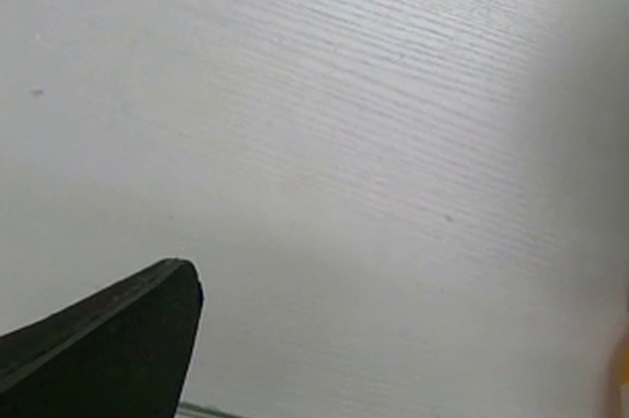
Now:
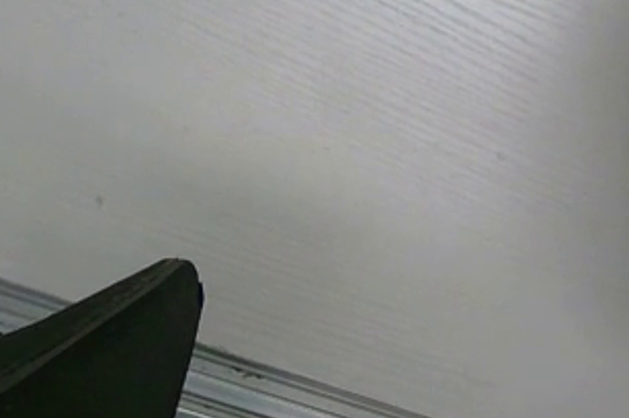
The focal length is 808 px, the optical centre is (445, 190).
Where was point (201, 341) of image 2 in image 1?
[197, 403]
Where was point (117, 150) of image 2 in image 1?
[113, 243]
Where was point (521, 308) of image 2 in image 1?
[479, 351]
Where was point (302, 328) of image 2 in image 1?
[284, 385]
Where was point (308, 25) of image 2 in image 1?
[269, 121]
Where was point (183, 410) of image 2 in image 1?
out of view
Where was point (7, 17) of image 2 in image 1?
[12, 139]
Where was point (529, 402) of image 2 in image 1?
out of view
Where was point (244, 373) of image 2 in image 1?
out of view
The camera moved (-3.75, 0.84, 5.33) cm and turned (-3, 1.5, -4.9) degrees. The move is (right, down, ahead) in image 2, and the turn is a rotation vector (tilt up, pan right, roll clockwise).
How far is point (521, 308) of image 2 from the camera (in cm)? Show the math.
In image 1: (479, 351)
Lens distortion: small
With the camera's turn undone = (479, 351) rotated by (3, -1.5, 4.9) degrees = (446, 309)
Shift in x = 446 − 521 = -75 px
Pixels from centre = 446 − 445 = 1 px
Depth = (focal length × move right − pixels from centre × move ahead) ÷ shift = (808 × (-3.75) − 1 × 5.33) ÷ (-75) = (-3030 − 5.33) ÷ (-75) = -3035.33 ÷ (-75) = 40.5 cm
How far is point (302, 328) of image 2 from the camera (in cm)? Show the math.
In image 1: (284, 385)
Lens distortion: small
With the camera's turn undone = (284, 385) rotated by (3, -1.5, 4.9) degrees = (250, 327)
Shift in x = 250 − 302 = -52 px
Pixels from centre = 250 − 445 = -195 px
Depth = (focal length × move right − pixels from centre × move ahead) ÷ shift = (808 × (-3.75) − (-195) × 5.33) ÷ (-52) = (-3030 − (-1039.35)) ÷ (-52) = -1990.65 ÷ (-52) = 38.3 cm
